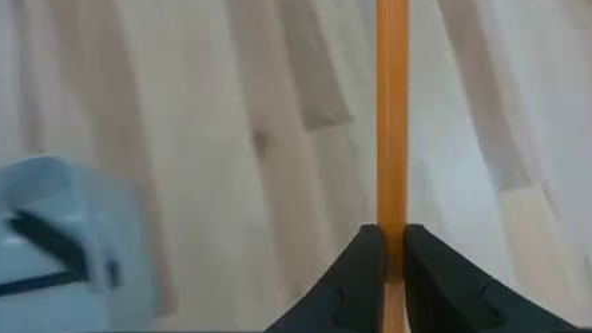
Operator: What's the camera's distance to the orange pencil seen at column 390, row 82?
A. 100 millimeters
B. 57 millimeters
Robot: A
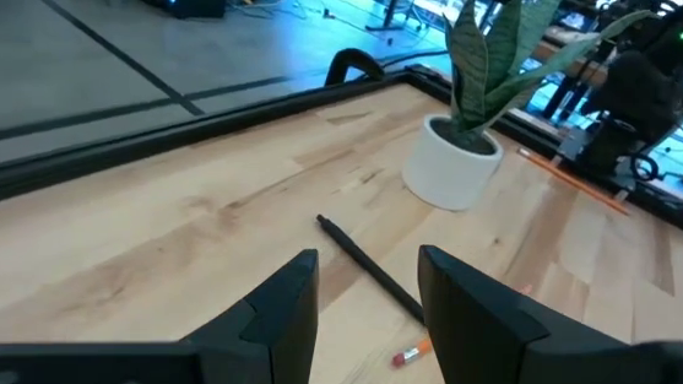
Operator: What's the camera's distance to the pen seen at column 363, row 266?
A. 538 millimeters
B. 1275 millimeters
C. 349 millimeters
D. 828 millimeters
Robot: C
